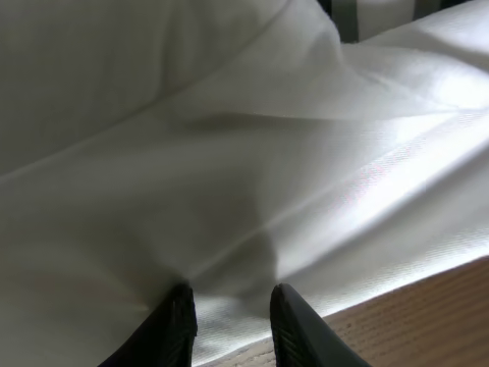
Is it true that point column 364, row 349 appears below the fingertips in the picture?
Yes.
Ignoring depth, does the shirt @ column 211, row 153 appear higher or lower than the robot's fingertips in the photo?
The shirt @ column 211, row 153 is higher in the photo.
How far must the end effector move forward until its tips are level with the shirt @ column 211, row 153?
It's 9 millimeters.
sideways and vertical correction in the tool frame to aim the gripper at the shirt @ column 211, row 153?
The gripper should go 5 millimeters to the left and 42 millimeters up.
